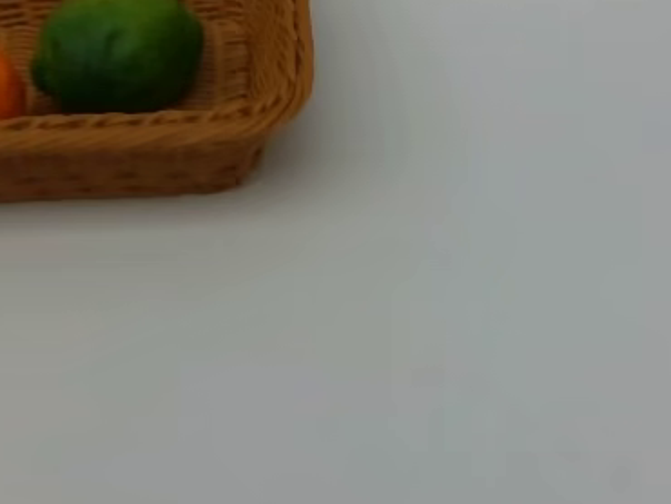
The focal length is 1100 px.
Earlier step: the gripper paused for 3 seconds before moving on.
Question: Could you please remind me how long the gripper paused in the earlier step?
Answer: The gripper paused for 3 seconds.

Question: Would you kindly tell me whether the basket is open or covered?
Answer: Open at the top

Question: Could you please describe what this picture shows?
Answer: A brown woven basket holding a green fruit and part of something orange sits at the top left of a plain, pale surface.

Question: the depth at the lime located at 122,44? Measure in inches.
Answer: approx. 21.3 inches

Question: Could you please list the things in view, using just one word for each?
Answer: Basket, fruit, surface

